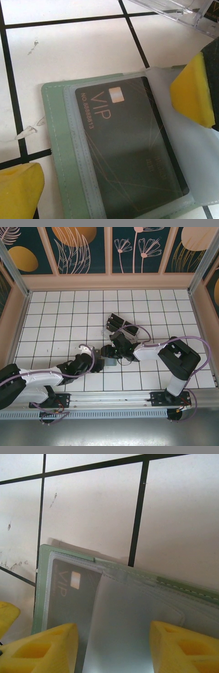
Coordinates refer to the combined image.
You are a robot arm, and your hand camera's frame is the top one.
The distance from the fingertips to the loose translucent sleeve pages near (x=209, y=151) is 67 millimeters.
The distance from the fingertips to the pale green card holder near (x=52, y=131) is 61 millimeters.
